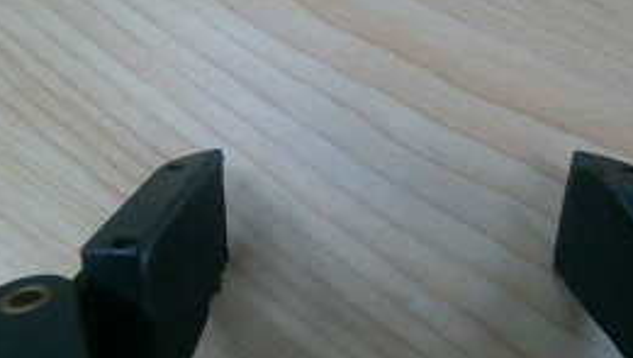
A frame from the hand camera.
> Which is farther away in this picture, the surface at column 208, row 130 or the surface at column 103, row 298? Use a full sentence.
Of the surface at column 208, row 130 and the surface at column 103, row 298, the one with the larger depth is the surface at column 208, row 130.
> How far does the camera sit from the surface at column 198, row 215, in centimetres? Round it. Use a full sentence.
Relative to the camera, the surface at column 198, row 215 sits at a depth of 8 cm.
> Which one is less deep in the scene, the surface at column 432, row 208 or the surface at column 629, row 249? Use a full sentence.
Of the surface at column 629, row 249 and the surface at column 432, row 208, the one nearer the lens is the surface at column 629, row 249.
